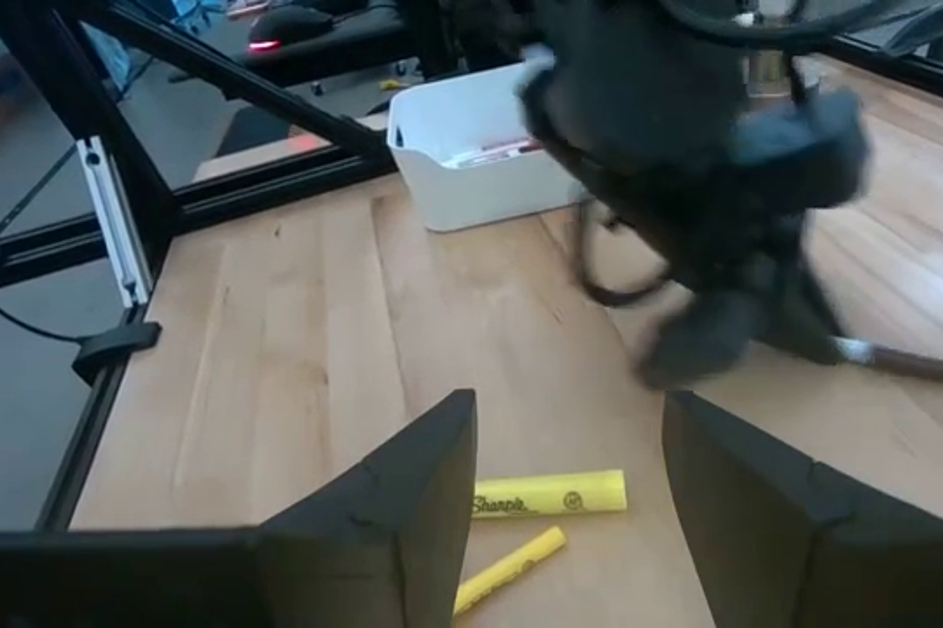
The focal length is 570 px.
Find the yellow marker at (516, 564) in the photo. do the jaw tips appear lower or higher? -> Higher.
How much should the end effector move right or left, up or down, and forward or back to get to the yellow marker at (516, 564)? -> Left by 0.5 in, down by 5.2 in, forward by 3.9 in.
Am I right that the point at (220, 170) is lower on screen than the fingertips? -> No.
